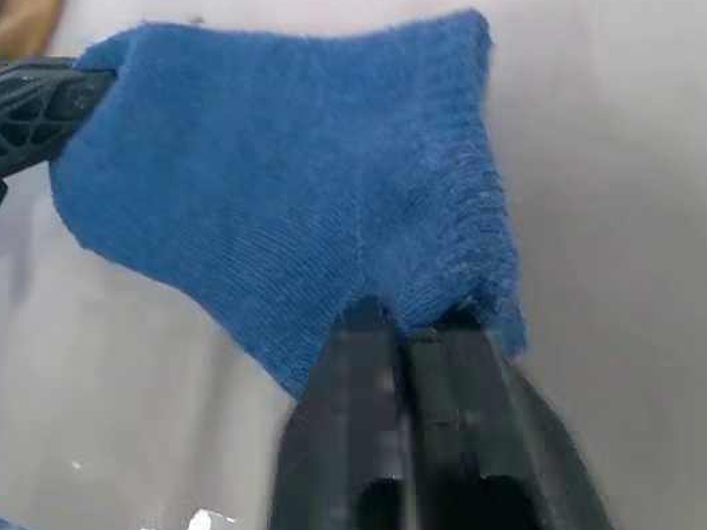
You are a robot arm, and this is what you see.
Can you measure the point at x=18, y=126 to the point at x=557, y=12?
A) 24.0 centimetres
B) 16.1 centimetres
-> B)
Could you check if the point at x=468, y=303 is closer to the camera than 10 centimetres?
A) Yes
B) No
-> A)
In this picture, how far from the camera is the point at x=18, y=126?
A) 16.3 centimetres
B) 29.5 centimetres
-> A)
